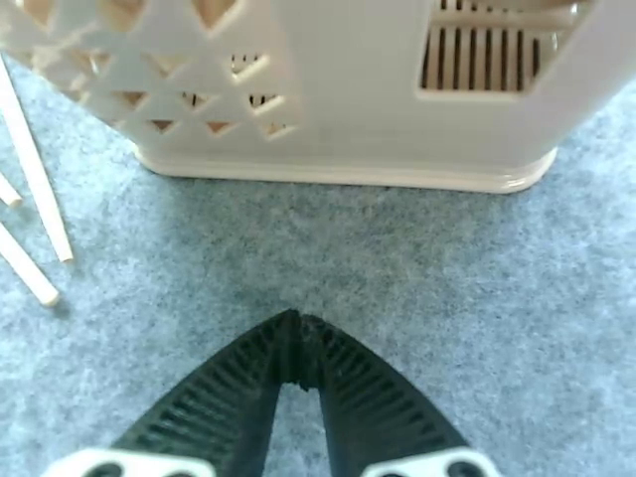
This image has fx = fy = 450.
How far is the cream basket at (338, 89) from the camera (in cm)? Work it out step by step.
Physical size ≈ 12.4 cm
Edges: (66, 96), (612, 96)
Apparent size = 612 - 66 = 546 px
Distance from the camera = focal length · physical size / apparent size = 450 · 12.4 / 546 = 10.2 cm
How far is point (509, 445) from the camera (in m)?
0.130
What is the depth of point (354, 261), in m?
0.145
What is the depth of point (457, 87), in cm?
14.6
